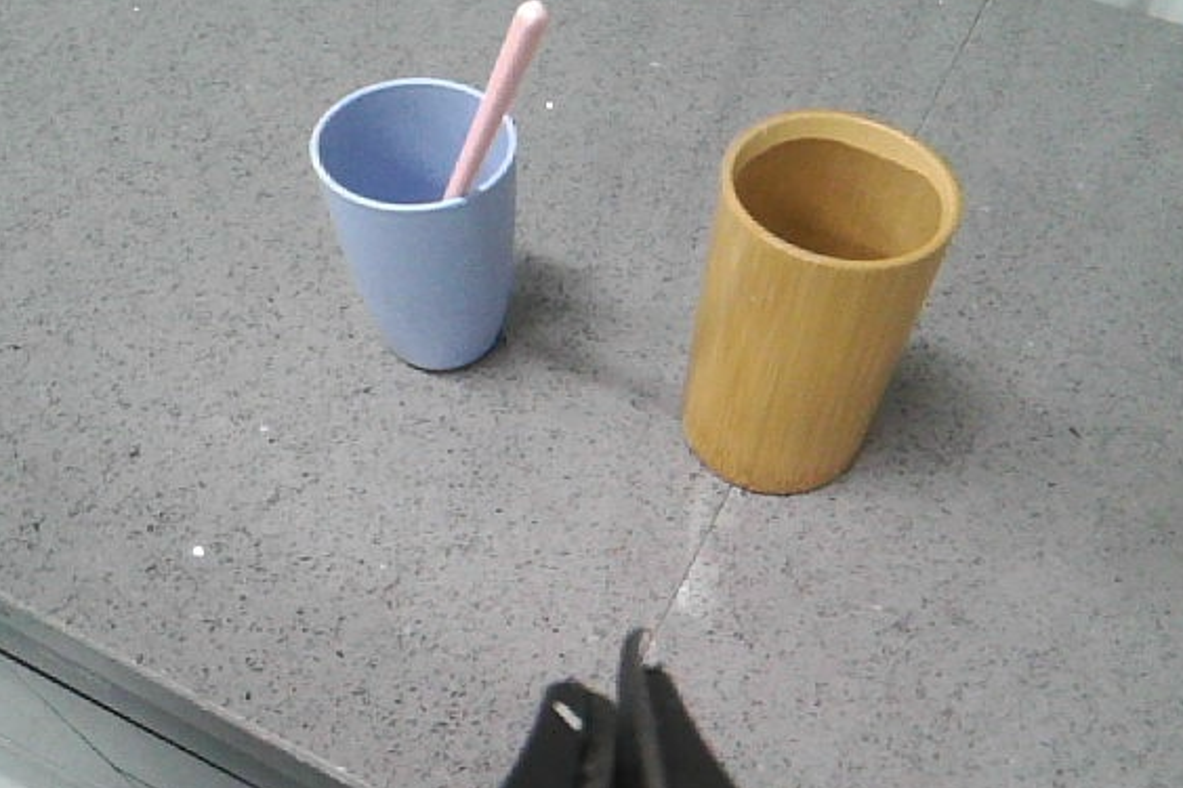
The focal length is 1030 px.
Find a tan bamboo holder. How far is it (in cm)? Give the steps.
Location: (839, 209)
Opposite edges: (720, 473), (870, 121)
Size in pixels = sqrt((870 - 720)^2 + (473 - 121)^2) = 383 px
Actual size ≈ 14.6 cm
Depth = focal length * actual size / size in pixels = 1030 * 14.6 / 383 = 39.3 cm
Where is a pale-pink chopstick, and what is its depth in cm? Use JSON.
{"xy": [480, 139], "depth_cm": 34.8}
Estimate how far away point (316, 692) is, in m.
0.379
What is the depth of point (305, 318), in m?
0.487
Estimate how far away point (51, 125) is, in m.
0.562
